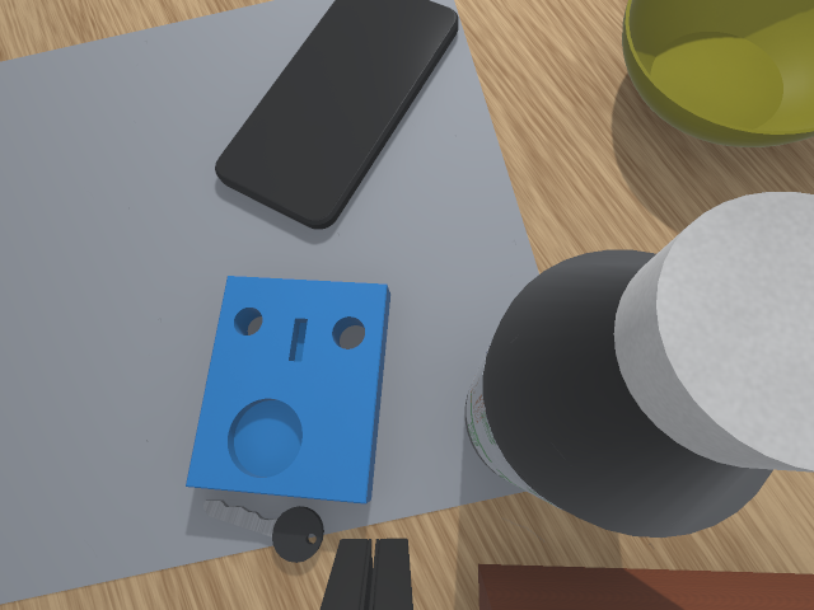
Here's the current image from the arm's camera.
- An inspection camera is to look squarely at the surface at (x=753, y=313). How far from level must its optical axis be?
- 90 deg
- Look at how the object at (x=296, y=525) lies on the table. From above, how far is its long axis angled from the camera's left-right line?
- 7 deg
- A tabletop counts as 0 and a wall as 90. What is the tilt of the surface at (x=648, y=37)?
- 43 deg
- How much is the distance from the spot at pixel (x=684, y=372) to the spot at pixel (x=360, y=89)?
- 230 mm
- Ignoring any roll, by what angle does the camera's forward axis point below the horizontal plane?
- 73 deg
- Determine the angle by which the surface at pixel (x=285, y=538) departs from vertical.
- 90 deg
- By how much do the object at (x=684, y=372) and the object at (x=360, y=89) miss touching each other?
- 97 mm
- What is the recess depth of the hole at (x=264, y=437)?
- 6 mm
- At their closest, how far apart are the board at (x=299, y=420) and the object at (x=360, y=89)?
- 30 mm
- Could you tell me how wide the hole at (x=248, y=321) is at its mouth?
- 13 mm
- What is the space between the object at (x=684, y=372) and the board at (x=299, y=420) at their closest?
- 36 mm
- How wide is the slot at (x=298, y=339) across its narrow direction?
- 6 mm
